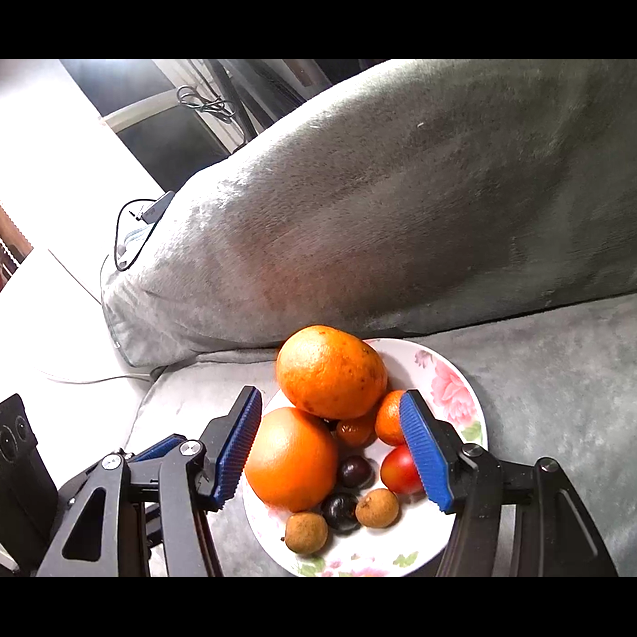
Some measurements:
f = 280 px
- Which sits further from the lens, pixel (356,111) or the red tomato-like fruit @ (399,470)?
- The red tomato-like fruit @ (399,470).
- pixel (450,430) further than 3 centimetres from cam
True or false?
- True.
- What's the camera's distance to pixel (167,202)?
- ~35.1 centimetres.
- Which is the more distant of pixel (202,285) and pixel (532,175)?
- Pixel (202,285).
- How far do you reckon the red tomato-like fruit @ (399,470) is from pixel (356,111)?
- ~19.4 centimetres.
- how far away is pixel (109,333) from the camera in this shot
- ~45.3 centimetres.
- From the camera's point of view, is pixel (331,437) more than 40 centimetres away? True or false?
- False.
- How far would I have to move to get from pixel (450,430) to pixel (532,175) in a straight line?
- ~13.7 centimetres.
